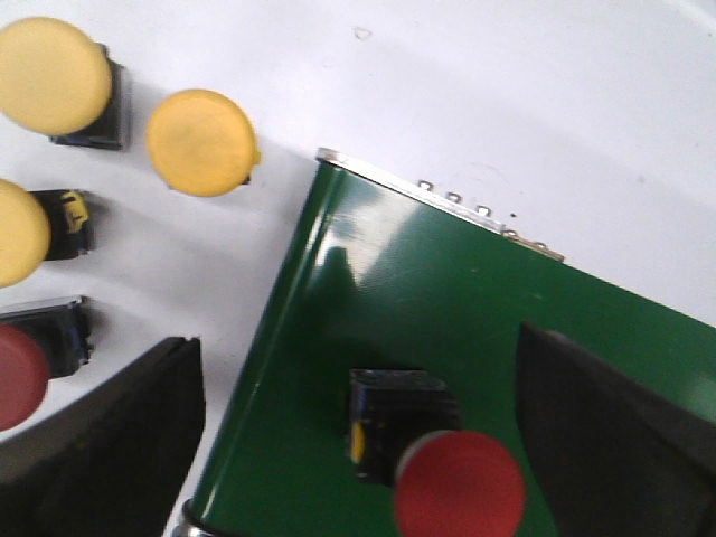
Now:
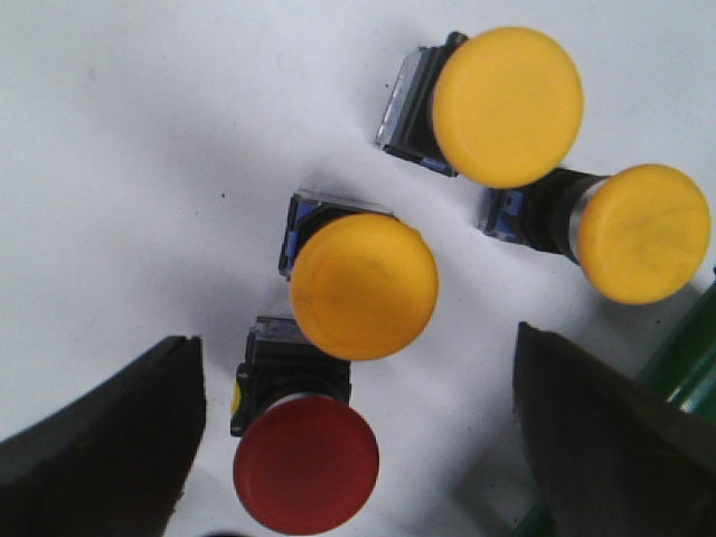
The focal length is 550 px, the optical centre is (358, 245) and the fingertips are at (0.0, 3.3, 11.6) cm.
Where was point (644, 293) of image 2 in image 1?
[211, 183]
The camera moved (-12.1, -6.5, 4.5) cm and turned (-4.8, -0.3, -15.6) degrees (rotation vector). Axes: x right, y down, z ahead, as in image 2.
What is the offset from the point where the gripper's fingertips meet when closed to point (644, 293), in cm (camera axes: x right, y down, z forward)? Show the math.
Same point in image 1: (211, 183)
Lens distortion: small
Without the rotation = (211, 183) rotated by (4.8, 0.3, 15.6) degrees = (240, 99)
Shift in x = 240 - 644 = -404 px
Pixels from centre = 240 - 358 = -118 px
Depth = (focal length × move right - pixels from centre × move ahead) / shift = (550 × (-12.1) - (-118) × 4.5) / (-404) = (-6655 - (-531)) / (-404) = -6124 / (-404) = 15.2 cm
Right of the camera = (x - centre x) × depth / focal length = (644 - 358) × 15.2 / 550 = 7.9 cm
Down from the camera = (y - centre y) × depth / focal length = (293 - 245) × 15.2 / 550 = 1.3 cm
Offset = (right, down, depth) - fingertips = (7.9, 1.3, 15.2) - (0.0, 3.3, 11.6) = (7.9, -2.0, 3.6) cm
Between the fingers? no
